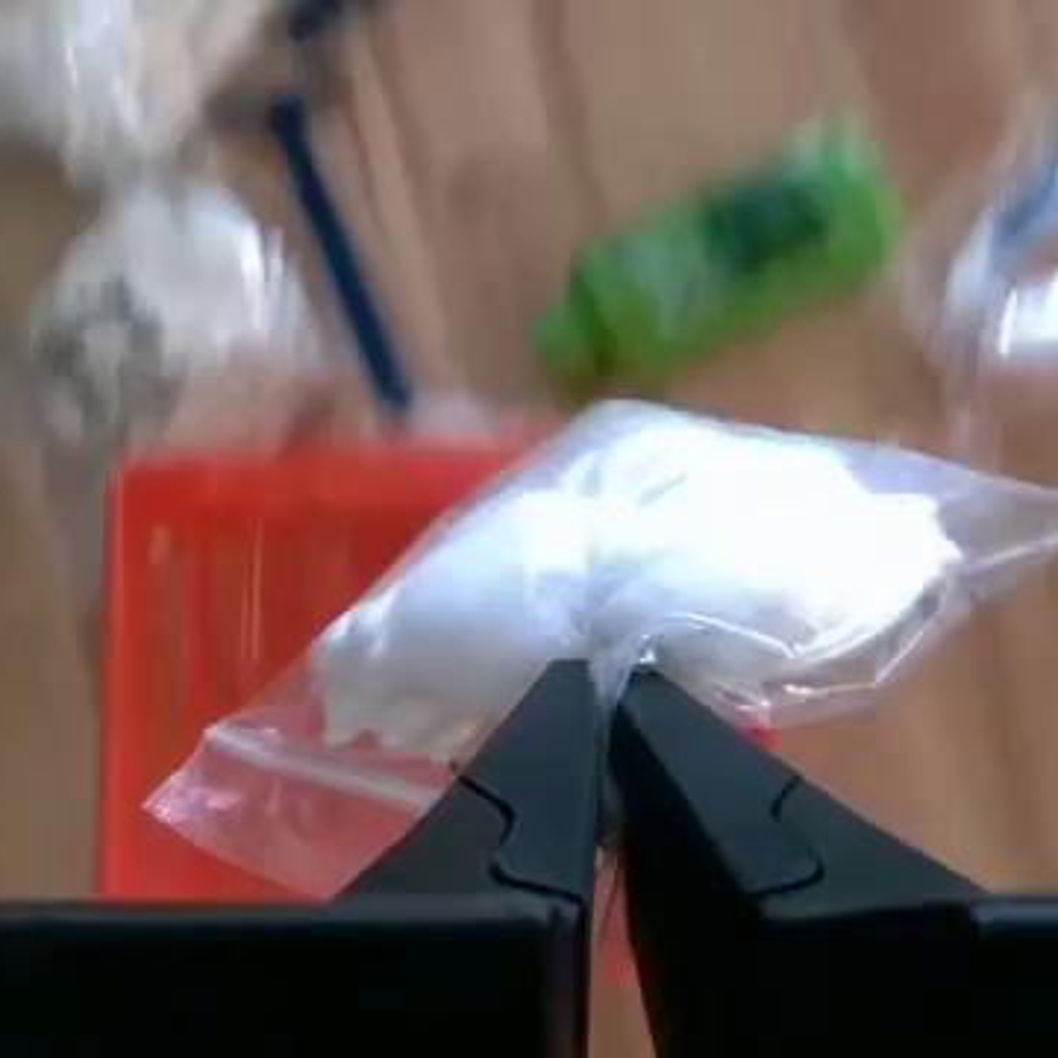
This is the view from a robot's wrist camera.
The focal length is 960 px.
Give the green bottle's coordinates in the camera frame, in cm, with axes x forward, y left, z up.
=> (23.5, -6.3, 7.0)
